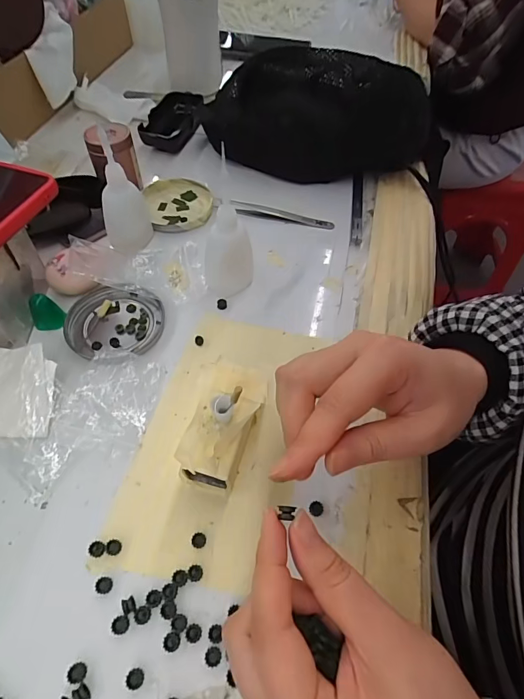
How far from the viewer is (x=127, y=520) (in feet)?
0.829

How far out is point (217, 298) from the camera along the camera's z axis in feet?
1.157

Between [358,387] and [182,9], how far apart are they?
577 millimetres

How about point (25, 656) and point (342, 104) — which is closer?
point (25, 656)

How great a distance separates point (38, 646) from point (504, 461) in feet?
1.092

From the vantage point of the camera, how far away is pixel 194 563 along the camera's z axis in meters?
0.239

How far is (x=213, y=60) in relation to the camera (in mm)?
621

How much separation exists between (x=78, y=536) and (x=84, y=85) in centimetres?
60.7

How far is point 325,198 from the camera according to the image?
0.443 metres

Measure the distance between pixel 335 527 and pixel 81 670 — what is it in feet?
0.518

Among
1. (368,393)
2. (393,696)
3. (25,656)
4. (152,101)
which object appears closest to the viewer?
(393,696)

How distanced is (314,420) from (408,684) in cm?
10.2

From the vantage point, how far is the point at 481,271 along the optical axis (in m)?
1.504

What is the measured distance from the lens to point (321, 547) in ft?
0.559

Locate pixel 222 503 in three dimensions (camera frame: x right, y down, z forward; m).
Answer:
(-0.025, 0.100, 0.260)

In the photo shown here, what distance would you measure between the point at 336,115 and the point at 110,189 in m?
0.256

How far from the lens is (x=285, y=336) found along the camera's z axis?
1.108 feet

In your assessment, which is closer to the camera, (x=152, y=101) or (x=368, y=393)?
(x=368, y=393)

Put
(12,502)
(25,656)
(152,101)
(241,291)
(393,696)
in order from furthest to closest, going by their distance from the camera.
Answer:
(152,101)
(241,291)
(12,502)
(25,656)
(393,696)

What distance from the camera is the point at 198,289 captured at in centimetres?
35.1

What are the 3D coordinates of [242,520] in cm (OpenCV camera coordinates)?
(-1.3, 10.9, 25.4)

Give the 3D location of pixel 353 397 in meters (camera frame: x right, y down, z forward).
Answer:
(0.043, 0.023, 0.189)

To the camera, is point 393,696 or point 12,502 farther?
point 12,502
